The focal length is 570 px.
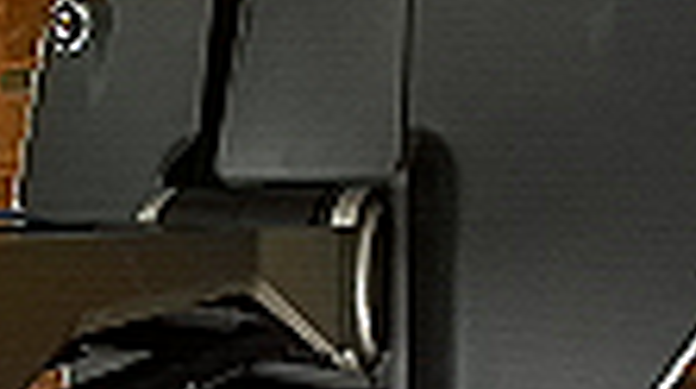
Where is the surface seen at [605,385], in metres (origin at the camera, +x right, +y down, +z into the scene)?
(0.158, 0.119, 0.377)

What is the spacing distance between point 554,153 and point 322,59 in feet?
0.71

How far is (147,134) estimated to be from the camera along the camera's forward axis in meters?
0.52

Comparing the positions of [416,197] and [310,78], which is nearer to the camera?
[416,197]

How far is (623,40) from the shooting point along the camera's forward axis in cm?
40.2

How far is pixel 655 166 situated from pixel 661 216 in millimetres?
33

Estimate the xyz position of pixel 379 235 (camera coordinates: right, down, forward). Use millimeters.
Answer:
(19, 25, 361)

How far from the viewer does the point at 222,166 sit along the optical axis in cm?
51.6

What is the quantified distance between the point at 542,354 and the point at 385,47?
0.882 feet

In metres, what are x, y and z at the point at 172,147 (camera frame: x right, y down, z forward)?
(-0.160, -0.043, 0.503)

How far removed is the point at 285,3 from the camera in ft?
1.77

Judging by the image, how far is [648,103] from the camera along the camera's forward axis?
1.293 ft

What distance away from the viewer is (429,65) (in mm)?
434

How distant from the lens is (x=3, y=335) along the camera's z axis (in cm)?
13.7

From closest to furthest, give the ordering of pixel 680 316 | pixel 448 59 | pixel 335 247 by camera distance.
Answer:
pixel 335 247, pixel 680 316, pixel 448 59

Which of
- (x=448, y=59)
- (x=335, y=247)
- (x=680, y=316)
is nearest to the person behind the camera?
(x=335, y=247)

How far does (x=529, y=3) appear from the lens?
1.386ft

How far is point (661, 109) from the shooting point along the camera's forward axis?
39.1 centimetres

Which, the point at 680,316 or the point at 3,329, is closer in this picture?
the point at 3,329

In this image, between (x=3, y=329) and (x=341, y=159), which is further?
(x=341, y=159)

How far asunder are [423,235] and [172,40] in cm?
30.7

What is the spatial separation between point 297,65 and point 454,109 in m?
0.17

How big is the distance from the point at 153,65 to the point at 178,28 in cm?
4.4
